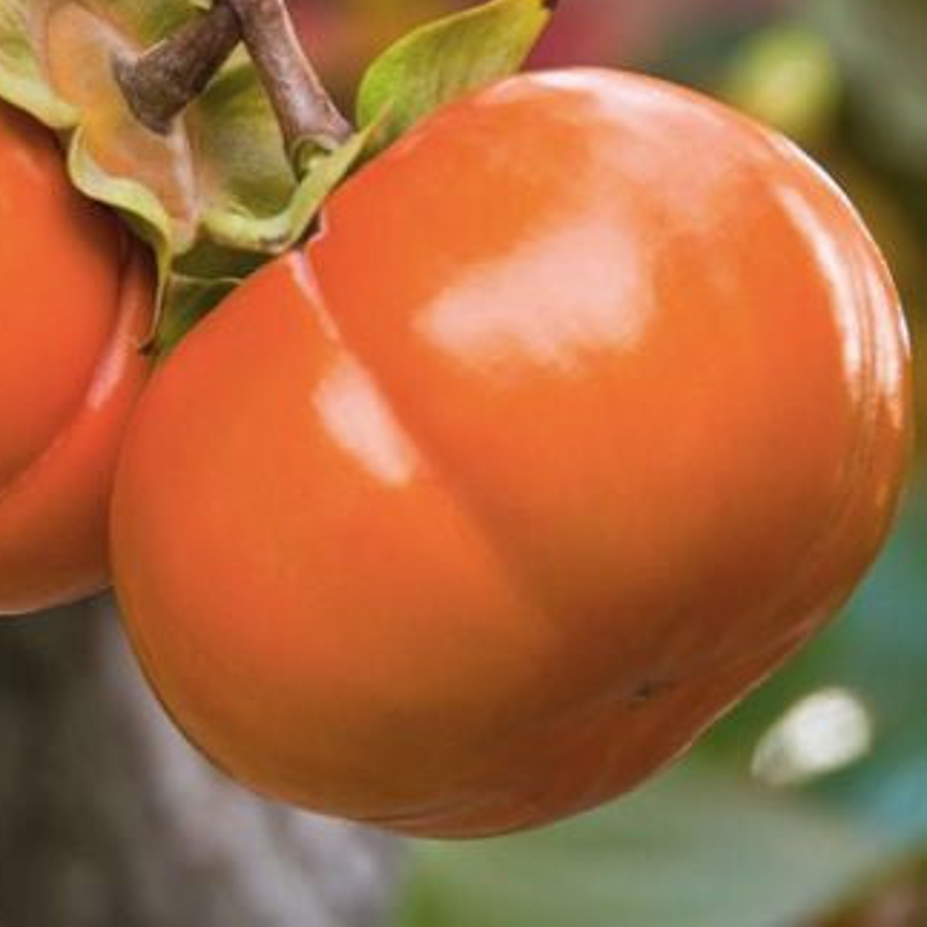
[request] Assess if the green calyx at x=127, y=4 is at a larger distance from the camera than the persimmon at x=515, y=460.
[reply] yes
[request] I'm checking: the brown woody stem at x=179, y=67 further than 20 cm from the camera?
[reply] yes
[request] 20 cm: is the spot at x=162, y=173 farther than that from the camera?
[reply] yes
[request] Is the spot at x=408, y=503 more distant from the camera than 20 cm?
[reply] yes
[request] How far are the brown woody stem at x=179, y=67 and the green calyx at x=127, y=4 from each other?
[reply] 1.9 cm
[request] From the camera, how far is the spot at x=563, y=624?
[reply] 35.6 cm
